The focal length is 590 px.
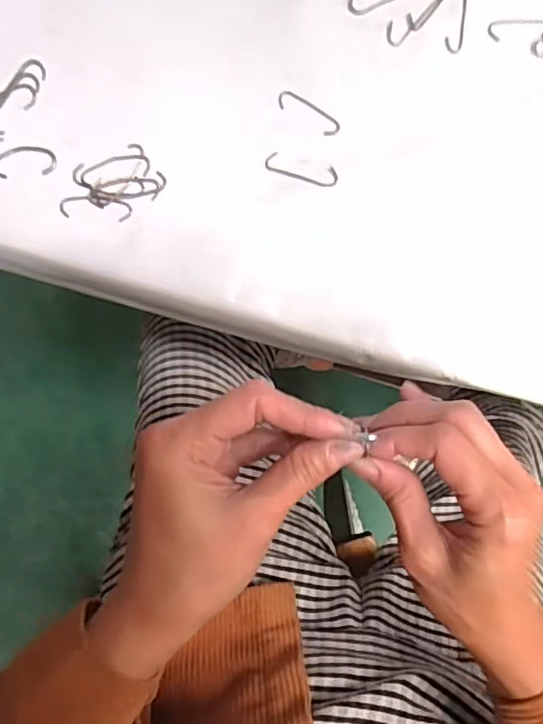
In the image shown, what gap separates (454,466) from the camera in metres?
0.241

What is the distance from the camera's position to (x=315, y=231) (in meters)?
0.342

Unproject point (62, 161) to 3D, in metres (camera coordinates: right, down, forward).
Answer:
(-0.119, -0.114, 0.356)

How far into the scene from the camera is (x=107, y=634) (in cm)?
23.5

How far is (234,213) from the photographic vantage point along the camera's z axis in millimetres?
348

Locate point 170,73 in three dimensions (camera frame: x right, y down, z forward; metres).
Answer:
(-0.057, -0.165, 0.356)

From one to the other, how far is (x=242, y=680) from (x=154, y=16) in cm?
39.4

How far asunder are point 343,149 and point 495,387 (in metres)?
0.165

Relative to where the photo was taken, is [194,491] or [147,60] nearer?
[194,491]

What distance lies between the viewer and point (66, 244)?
35.5 cm

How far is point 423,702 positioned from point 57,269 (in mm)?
339

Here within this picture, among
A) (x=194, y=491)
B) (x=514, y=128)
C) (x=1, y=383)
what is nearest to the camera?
(x=194, y=491)

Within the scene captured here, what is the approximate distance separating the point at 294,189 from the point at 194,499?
19.7 centimetres

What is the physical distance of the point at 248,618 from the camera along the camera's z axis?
15.14 inches

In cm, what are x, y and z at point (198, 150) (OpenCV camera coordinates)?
(-4.1, -12.1, 35.2)

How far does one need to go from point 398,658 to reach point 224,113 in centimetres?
35.3

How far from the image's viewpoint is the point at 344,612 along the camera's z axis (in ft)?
1.330

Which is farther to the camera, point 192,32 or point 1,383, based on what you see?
point 1,383

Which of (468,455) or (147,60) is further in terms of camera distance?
(147,60)

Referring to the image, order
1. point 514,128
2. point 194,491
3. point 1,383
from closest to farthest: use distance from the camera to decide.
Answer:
point 194,491, point 514,128, point 1,383

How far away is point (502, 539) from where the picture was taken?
0.233 meters

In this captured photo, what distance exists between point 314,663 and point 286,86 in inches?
13.53

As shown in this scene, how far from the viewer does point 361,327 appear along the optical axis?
1.126 ft
